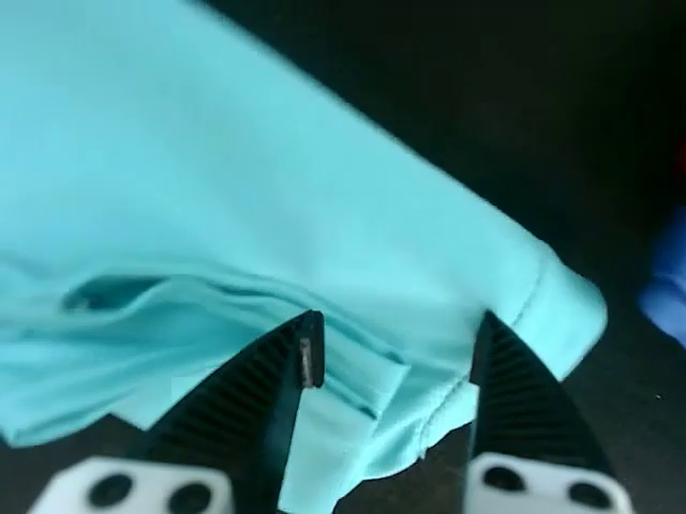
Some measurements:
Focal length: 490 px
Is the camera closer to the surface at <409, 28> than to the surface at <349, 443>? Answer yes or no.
yes
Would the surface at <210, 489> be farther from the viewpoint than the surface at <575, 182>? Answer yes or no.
no
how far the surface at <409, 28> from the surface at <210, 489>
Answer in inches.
4.6
